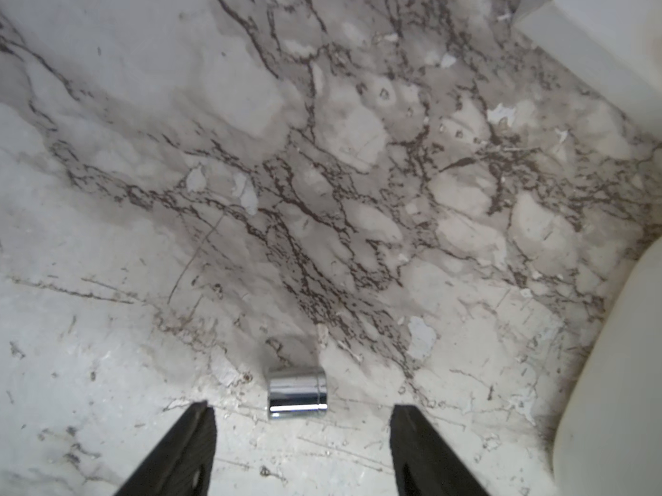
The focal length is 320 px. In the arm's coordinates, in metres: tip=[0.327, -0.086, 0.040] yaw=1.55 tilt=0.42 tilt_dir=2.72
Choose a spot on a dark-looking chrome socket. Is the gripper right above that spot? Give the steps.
Dark-looking chrome socket: at (298, 395)
Where the gripper would land: (292, 387)
Gap right in the picture ≈ 0.002 m
Gap up in the picture ≈ -0.002 m
Picture right, in the arm's axes = (cos(yaw), sin(yaw)) = (cos(1.55), sin(1.55)) = (0.021, 1.000)
Picture up, in the arm's axes = (-sin(yaw), cos(yaw)) = (-1.000, 0.021)
Move = gap right × picture right + gap up × picture up = 0.002 × (0.021, 1.000) + (-0.002) × (-1.000, 0.021) = (0.002, 0.002) m
New position = tip + move = (0.327, -0.086) + (0.002, 0.002) = (0.329, -0.084) m
Length of the move = √(0.002² + 0.002²) = 0.003 m
Lined up (within 0.02 m)? 0.003 < 0.02, so yes
